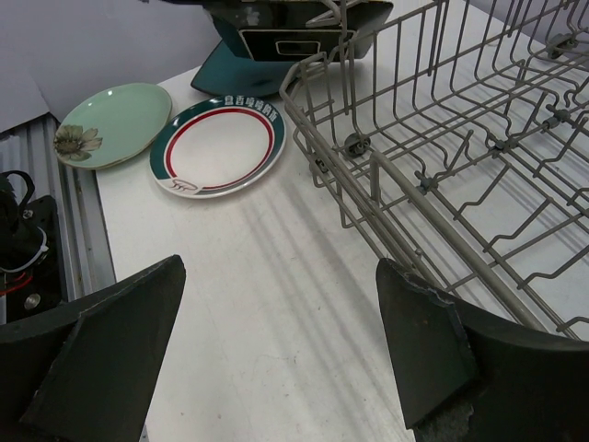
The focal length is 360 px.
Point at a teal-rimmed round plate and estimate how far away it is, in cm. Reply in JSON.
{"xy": [219, 145], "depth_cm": 53.0}
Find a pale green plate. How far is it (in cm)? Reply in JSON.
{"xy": [109, 128], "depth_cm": 59.5}
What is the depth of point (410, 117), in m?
0.507
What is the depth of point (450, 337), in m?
0.082
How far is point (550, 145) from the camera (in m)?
0.427
